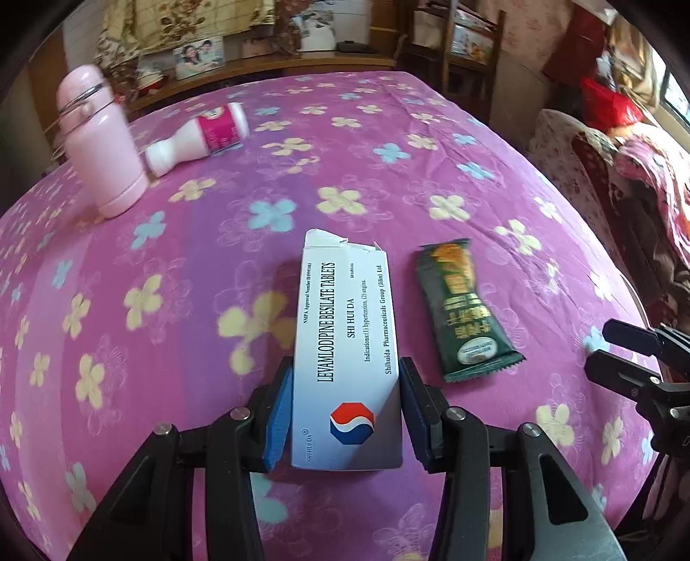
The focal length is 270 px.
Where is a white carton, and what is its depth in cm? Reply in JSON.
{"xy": [346, 402], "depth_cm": 9.9}
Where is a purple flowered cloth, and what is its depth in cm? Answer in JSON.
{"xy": [147, 316], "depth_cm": 13.4}
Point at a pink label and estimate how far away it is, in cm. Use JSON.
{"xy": [219, 129], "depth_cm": 20.1}
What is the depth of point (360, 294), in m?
0.124
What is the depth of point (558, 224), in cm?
20.7
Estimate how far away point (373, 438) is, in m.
0.093
